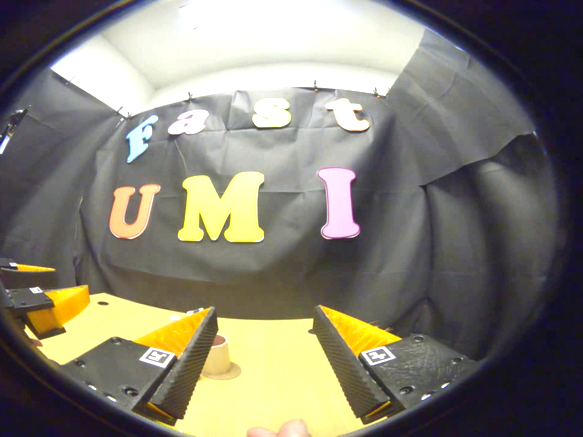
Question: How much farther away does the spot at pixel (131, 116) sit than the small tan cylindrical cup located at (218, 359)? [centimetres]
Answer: roughly 62.7 centimeters

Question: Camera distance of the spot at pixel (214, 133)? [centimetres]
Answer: roughly 82.9 centimeters

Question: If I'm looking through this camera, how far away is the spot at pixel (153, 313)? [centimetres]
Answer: roughly 53.7 centimeters

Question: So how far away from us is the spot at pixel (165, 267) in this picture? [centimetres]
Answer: roughly 63.4 centimeters

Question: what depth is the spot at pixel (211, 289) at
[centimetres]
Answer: roughly 63.3 centimeters

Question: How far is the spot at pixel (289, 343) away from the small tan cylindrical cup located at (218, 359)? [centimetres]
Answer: roughly 25.3 centimeters

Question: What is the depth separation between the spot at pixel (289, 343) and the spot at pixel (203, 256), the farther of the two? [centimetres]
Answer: roughly 20.2 centimeters

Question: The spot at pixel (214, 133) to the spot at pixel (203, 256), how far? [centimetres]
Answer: roughly 66.6 centimeters

